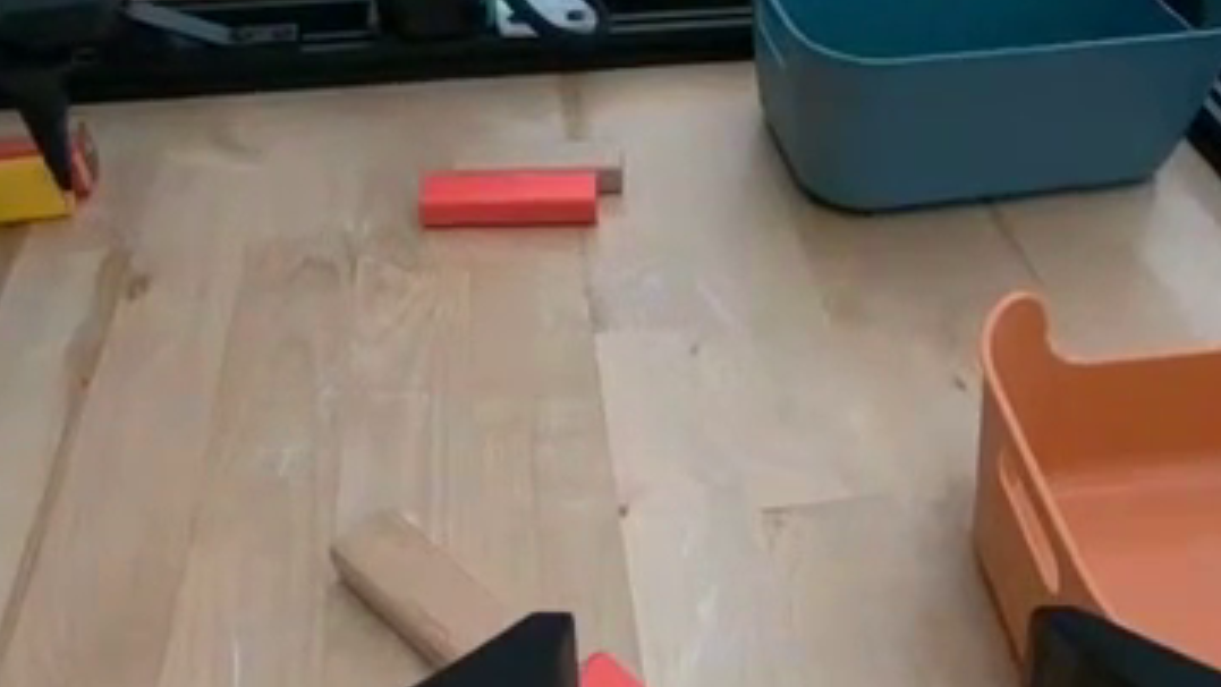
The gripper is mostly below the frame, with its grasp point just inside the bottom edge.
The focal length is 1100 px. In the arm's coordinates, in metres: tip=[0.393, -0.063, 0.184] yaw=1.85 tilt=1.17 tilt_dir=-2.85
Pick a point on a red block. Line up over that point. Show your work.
Red block: at (511, 195)
Spot straight below the gripper: below the image
Gap right in the image ≈ -0.095 m
Gap up in the image ≈ 0.350 m
Image right, in the arm's axes = (cos(yaw), sin(yaw)) = (cos(1.85), sin(1.85)) = (-0.276, 0.961)
Image up, in the arm's axes = (-sin(yaw), cos(yaw)) = (-0.961, -0.276)
Move = gap right × image right + gap up × image up = -0.095 × (-0.276, 0.961) + 0.350 × (-0.961, -0.276) = (-0.310, -0.188) m
Target = tip + move = (0.393, -0.063) + (-0.310, -0.188) = (0.083, -0.251) m
Distance to move = √((-0.310)² + (-0.188)²) = 0.363 m
Lined up before the move (within 0.02 m)? 0.363 ≥ 0.02, so no
